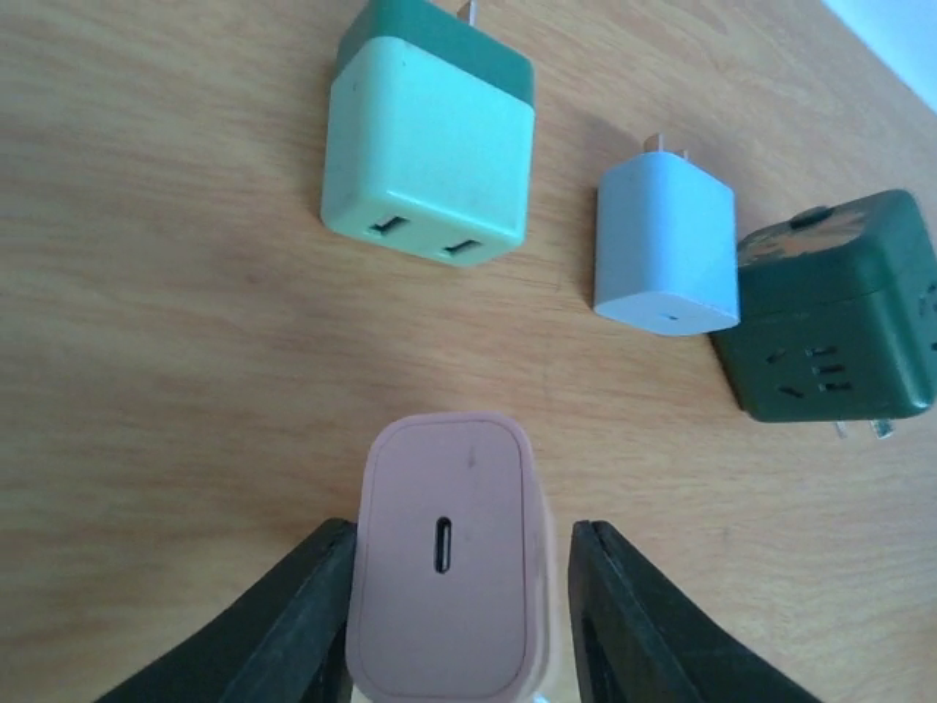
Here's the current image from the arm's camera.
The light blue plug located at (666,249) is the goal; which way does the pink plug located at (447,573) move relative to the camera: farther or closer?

farther

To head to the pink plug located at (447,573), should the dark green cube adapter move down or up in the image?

down

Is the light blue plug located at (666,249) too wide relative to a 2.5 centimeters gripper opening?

yes

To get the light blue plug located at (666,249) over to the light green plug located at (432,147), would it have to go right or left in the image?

left

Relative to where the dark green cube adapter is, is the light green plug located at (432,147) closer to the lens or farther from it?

closer

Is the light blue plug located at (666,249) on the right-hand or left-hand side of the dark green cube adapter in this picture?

left

